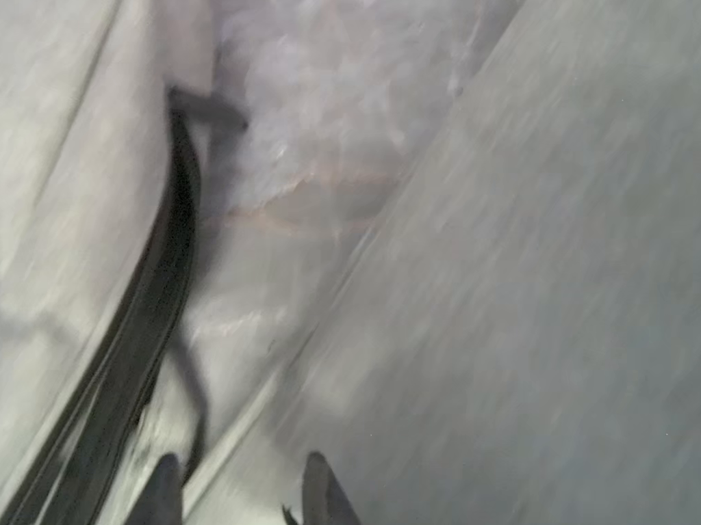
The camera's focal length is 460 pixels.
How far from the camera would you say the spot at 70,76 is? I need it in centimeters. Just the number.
9.3
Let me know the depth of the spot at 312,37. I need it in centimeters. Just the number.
15.4
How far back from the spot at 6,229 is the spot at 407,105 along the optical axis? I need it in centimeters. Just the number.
6.2
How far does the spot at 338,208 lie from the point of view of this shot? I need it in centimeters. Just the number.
15.2
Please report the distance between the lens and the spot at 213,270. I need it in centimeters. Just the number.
15.1
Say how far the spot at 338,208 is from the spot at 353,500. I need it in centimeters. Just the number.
7.7
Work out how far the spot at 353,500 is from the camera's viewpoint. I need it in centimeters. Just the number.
12.4
